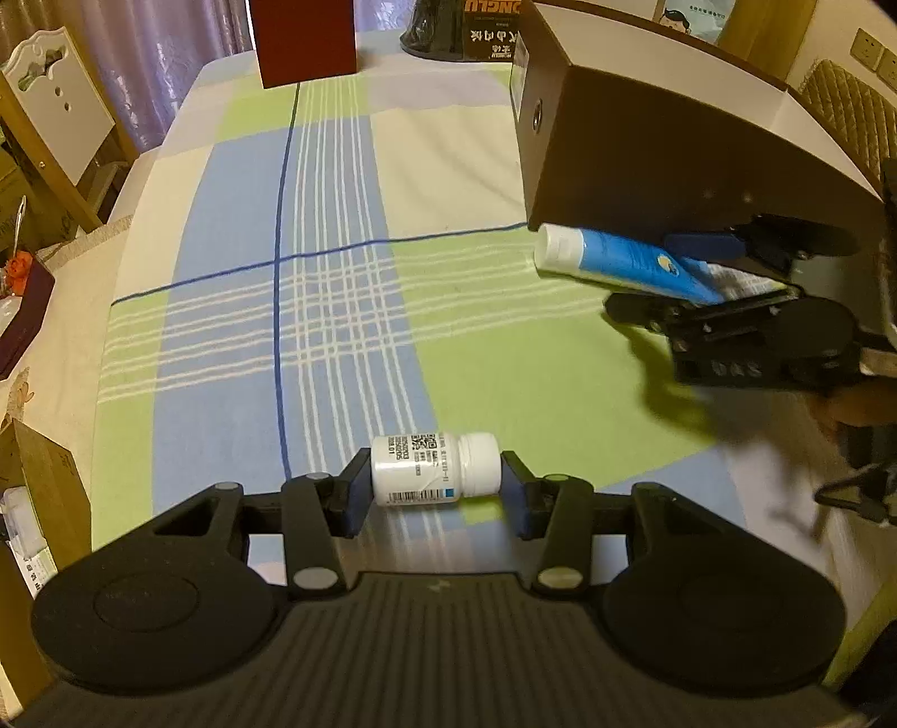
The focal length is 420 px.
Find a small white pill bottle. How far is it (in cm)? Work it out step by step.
Position in the image: (428, 469)
Edge pixels: (434, 433), (438, 503)
Size in the image = √((438 − 434)² + (503 − 433)²) = 70 px
Physical size ≈ 2.6 cm
Depth = focal length × physical size ÷ size in the image = 420 × 2.6 ÷ 70 = 15.6 cm
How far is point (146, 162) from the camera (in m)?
0.85
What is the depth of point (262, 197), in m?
0.27
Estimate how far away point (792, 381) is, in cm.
12.6
